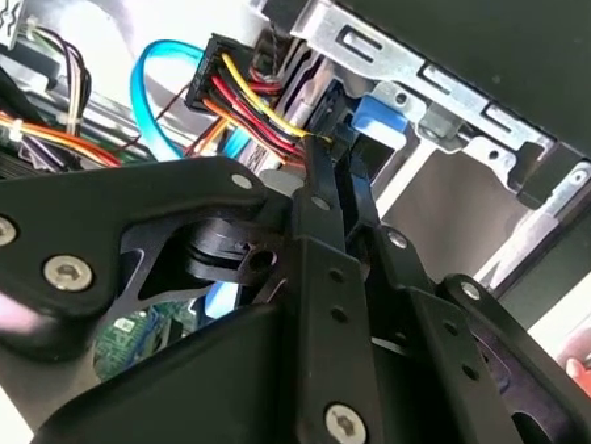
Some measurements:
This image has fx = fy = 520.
Prompt: the spot at (22, 87) vs the spot at (574, 248), which is further away
Response: the spot at (22, 87)

Prompt: the spot at (426, 34) vs the spot at (89, 120), which is further away
Response: the spot at (89, 120)

Prompt: the spot at (553, 191) vs the spot at (279, 68), which is further away
Response: the spot at (279, 68)

Prompt: Tell me the distance from the camera to the spot at (192, 386). I need it in meters.
Response: 0.068 m

Prompt: I need the actual distance from the spot at (22, 87) to the spot at (553, 191), not the on-screen one. I need it in meters.
Response: 0.286 m

Prompt: From the spot at (574, 248), how far is the spot at (279, 68), in meters?
Response: 0.154 m

Prompt: how far away is the spot at (192, 386) from the spot at (89, 120)
I need it in meters.
Response: 0.287 m

